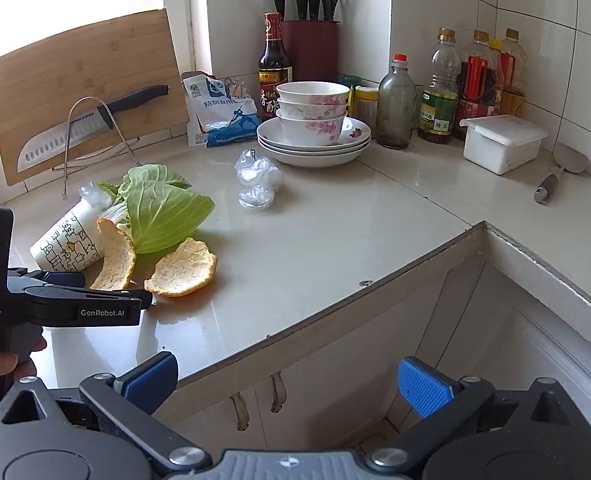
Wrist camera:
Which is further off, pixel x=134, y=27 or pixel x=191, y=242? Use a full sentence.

Of pixel x=134, y=27 and pixel x=191, y=242, the one sitting further away is pixel x=134, y=27.

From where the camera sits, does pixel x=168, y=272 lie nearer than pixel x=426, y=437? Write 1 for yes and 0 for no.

0

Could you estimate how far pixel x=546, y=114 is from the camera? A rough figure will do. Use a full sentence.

Pixel x=546, y=114 is at a depth of 67 centimetres.

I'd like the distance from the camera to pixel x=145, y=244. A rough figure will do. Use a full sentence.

The picture puts pixel x=145, y=244 at a depth of 32 centimetres.

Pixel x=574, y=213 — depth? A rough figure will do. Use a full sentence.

Looking through the camera, pixel x=574, y=213 is about 44 centimetres away.

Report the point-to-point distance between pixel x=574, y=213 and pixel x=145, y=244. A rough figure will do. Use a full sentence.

The distance from pixel x=574, y=213 to pixel x=145, y=244 is 64 centimetres.

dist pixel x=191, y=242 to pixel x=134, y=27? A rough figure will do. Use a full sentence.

The 3D distance between pixel x=191, y=242 and pixel x=134, y=27 comes to 48 centimetres.

